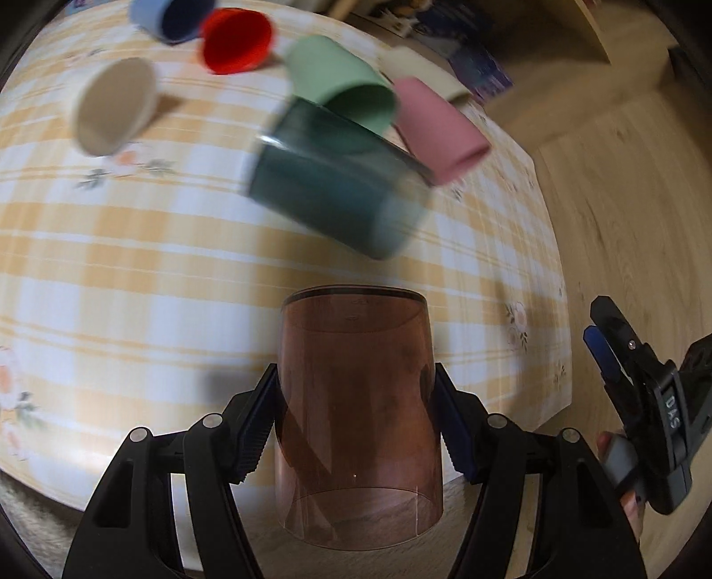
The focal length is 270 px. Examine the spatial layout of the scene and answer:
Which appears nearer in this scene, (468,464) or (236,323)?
(468,464)

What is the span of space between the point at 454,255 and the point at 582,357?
408 mm

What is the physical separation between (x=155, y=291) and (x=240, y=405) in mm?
84

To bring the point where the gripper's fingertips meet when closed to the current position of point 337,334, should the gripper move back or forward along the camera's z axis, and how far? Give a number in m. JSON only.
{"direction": "back", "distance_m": 0.040}

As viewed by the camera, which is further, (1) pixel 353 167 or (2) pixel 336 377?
(1) pixel 353 167

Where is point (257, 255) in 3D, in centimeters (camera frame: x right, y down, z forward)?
(-5.5, -2.3, 14.9)

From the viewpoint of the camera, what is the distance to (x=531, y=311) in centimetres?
31.0

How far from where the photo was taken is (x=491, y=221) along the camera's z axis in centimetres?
30.0

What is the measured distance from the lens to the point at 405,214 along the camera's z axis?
0.434 ft

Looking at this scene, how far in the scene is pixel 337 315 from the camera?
9.2cm

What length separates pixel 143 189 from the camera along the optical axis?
11.8 cm

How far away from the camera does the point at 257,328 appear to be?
14.1 centimetres

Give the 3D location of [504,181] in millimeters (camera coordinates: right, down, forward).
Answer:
(238, -181, 362)

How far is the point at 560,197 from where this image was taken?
1.480 feet

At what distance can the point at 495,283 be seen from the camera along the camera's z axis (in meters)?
0.270

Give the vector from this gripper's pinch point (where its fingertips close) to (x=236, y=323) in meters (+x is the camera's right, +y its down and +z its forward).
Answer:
(-0.063, -0.020, 0.005)

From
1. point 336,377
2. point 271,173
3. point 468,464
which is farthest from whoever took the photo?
point 271,173

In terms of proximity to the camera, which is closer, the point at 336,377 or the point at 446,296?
the point at 336,377

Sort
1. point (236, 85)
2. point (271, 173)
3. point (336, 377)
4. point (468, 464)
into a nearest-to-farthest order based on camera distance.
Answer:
point (468, 464)
point (336, 377)
point (271, 173)
point (236, 85)

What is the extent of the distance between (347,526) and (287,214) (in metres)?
0.150

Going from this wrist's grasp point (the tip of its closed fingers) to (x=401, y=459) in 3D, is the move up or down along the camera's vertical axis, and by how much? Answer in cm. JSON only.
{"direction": "down", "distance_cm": 1.7}

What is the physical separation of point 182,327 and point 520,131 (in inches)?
27.17

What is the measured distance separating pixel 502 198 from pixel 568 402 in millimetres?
382

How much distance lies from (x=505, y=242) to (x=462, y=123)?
0.171 meters

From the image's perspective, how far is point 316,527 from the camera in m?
0.063

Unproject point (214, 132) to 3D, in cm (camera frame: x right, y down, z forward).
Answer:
(-9.7, -11.4, 14.7)

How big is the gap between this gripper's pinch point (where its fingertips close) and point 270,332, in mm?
50
